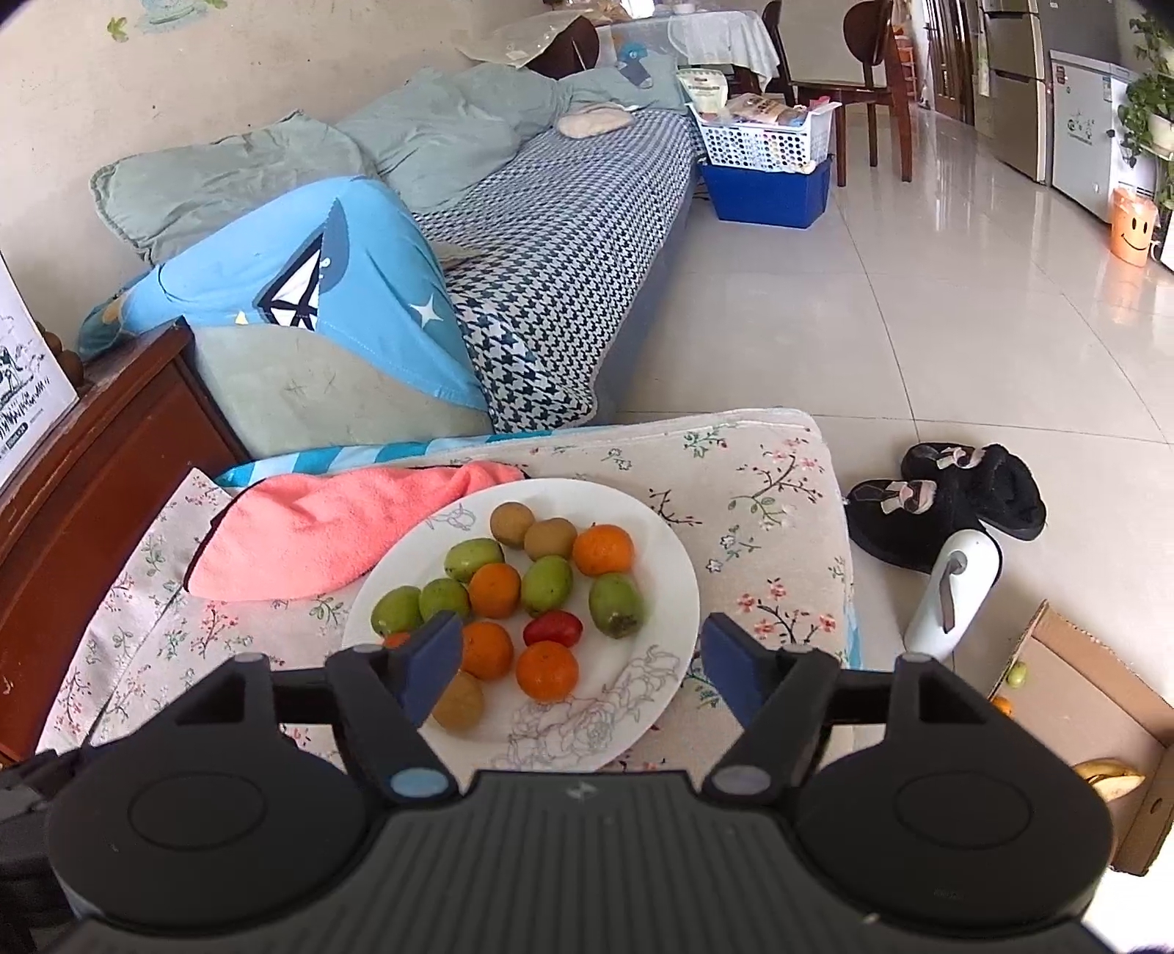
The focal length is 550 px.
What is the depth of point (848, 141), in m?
1.962
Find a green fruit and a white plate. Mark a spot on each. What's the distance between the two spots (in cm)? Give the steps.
Green fruit: pixel (617, 604), depth ~ 26.3 cm
White plate: pixel (629, 680), depth ~ 25.0 cm
Offset in the image plane ~ 3.6 cm
Depth offset = 26.3 - 25.0 = 1.3 cm
Straight-line distance = sqrt(offset in the image plane**2 + depth offset**2) = sqrt(3.6**2 + 1.3**2) = 3.8 cm
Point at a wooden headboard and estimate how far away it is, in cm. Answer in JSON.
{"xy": [111, 452], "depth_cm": 38.3}
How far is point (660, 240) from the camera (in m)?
1.113
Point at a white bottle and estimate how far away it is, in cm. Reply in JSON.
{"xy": [968, 564], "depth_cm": 39.9}
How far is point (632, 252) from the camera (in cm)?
91.1
